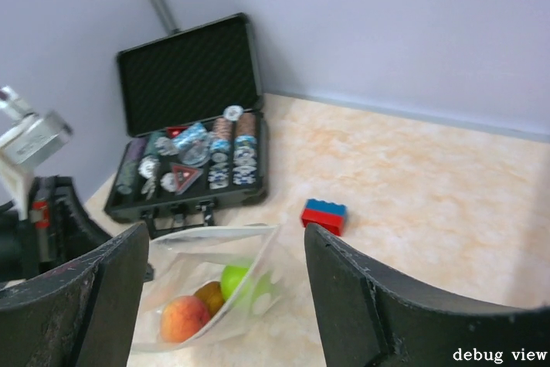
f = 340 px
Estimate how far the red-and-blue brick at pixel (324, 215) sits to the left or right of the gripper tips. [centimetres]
14.2 right

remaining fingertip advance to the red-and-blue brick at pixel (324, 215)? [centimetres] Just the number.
21.9

